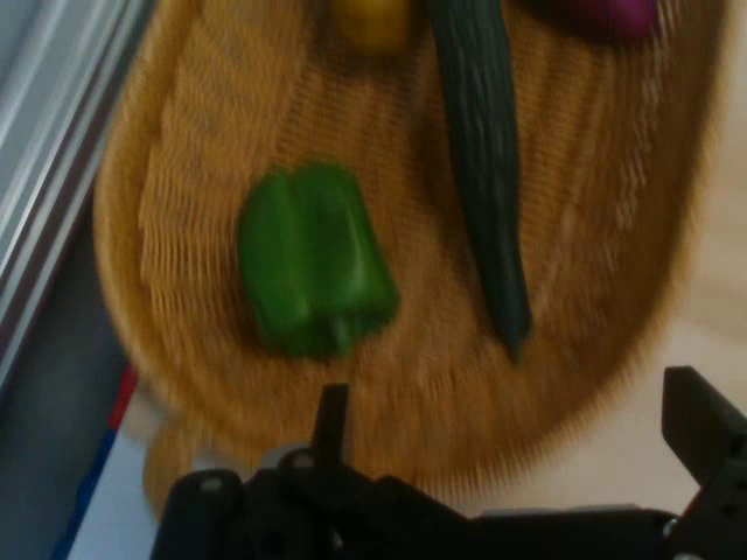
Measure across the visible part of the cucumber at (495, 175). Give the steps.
True size ≈ 2.9 cm
Edges: (458, 182), (520, 172)
Size in the image = sqrt((520 - 458)^2 + (182 - 172)^2) = 63 px
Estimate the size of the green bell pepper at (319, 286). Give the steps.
True size ≈ 9.3 cm
Edges: (278, 171), (343, 354)
Size in the image = sqrt((343 - 278)^2 + (354 - 171)^2) = 194 px
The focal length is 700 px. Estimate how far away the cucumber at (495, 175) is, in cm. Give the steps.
Distance = focal length * true size / size in the image = 700 * 2.9 / 63 = 32.2 cm
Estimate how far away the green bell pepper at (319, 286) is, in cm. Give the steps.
Distance = focal length * true size / size in the image = 700 * 9.3 / 194 = 33.6 cm
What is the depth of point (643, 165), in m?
0.343
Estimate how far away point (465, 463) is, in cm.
30.6
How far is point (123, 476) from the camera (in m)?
0.359
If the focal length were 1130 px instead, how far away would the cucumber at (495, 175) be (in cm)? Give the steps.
Distance = focal length * true size / size in the image = 1130 * 2.9 / 63 = 52.0 cm
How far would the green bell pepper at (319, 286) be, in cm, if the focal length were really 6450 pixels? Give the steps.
Distance = focal length * true size / size in the image = 6450 * 9.3 / 194 = 309.2 cm
